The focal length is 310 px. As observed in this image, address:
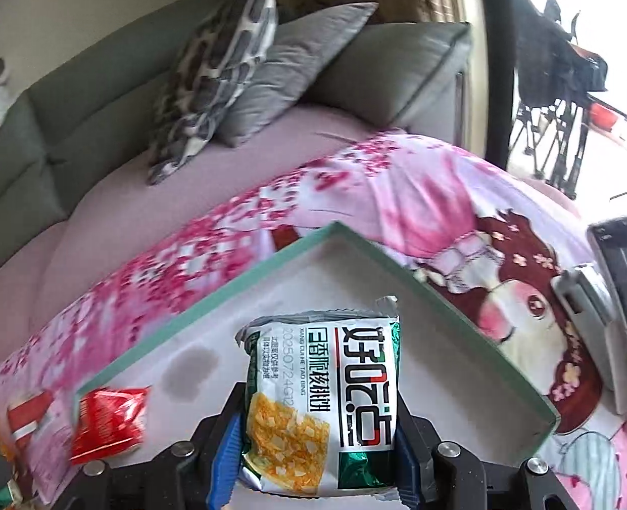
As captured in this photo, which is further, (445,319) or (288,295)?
(288,295)

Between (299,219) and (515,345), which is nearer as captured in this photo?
(515,345)

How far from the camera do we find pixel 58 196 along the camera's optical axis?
0.739 m

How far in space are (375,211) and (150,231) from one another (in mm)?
314

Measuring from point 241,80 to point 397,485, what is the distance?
558 millimetres

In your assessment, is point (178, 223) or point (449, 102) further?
point (449, 102)

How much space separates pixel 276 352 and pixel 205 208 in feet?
1.178

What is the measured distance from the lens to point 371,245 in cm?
24.2

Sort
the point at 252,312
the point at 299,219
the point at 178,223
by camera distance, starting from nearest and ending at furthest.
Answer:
the point at 252,312
the point at 299,219
the point at 178,223

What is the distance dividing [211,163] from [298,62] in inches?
9.74

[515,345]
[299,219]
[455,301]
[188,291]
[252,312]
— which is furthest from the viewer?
[299,219]

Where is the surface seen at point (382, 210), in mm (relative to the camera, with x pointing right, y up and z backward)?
(70, 47, -313)

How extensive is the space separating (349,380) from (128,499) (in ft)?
0.243

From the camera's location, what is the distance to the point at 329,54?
1.678 feet

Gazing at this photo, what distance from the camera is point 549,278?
0.213 meters

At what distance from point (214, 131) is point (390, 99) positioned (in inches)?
12.14

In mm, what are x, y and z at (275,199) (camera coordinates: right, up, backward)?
(-46, 69, -377)

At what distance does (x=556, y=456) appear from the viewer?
116 millimetres

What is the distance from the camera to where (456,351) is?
18.4 cm

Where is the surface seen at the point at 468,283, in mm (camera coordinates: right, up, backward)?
(123, -19, -225)

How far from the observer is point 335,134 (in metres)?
0.495

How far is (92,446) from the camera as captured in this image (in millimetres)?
143

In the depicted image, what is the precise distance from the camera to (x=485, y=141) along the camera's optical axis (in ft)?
2.948
